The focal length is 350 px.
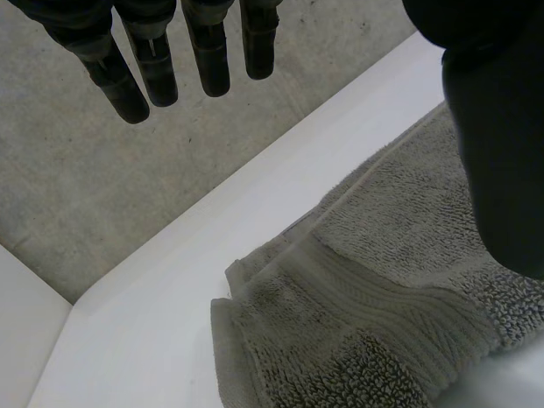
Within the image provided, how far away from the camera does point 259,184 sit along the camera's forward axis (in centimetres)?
52.4

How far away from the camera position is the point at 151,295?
422 millimetres

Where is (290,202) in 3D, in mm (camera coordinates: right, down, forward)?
(22, -1, 405)

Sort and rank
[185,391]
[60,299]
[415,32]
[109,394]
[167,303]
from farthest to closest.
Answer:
[415,32] > [60,299] > [167,303] > [109,394] > [185,391]

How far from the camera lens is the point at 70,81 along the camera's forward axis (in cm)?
55.8

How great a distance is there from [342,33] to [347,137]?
0.331 m

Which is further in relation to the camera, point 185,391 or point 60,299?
point 60,299

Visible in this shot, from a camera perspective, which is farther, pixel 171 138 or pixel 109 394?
pixel 171 138

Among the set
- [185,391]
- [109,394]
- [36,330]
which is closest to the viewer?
[185,391]

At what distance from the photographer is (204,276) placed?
377 mm

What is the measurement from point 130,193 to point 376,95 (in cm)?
45.7

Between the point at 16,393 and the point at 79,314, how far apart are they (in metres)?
0.153

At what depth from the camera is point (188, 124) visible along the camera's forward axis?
0.632 metres

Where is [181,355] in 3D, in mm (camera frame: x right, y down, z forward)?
(-74, 124, 279)

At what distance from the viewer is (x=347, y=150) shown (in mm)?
436

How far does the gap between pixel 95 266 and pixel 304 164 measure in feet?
1.433

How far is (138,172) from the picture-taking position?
0.622 meters

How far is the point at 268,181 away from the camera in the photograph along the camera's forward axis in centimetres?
51.0

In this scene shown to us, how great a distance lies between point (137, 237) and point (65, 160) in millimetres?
181

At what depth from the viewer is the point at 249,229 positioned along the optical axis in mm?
410

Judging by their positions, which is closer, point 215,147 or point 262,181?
point 262,181

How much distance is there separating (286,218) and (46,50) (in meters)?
0.481

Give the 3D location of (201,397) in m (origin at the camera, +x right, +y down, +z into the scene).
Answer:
(-0.047, 0.129, 0.226)
